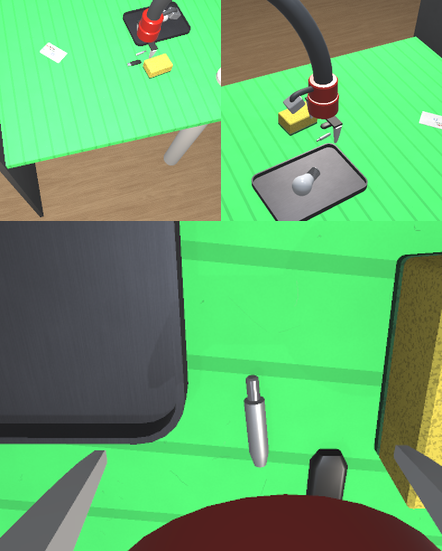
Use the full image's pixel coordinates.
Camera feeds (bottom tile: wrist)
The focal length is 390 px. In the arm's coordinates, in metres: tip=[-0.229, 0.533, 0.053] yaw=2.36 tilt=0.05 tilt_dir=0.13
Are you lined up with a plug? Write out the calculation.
Plug: pixel (256, 422)
Going straight down, the gripper lands at: (247, 413)
Gap right in the picture ≈ 0.004 m
Gap up in the picture ≈ -0.003 m
Picture right, in the arm's axes = (cos(yaw), sin(yaw)) = (cos(2.36), sin(2.36)) = (-0.710, 0.704)
Picture up, in the arm's axes = (-sin(yaw), cos(yaw)) = (-0.704, -0.710)
Move = gap right × picture right + gap up × picture up = 0.004 × (-0.710, 0.704) + (-0.003) × (-0.704, -0.710) = (-0.001, 0.005) m
New position = tip + move = (-0.229, 0.533) + (-0.001, 0.005) = (-0.230, 0.538) m
Length of the move = √((-0.001)² + 0.005²) = 0.005 m
Lined up (within 0.02 m)? 0.005 < 0.02, so yes
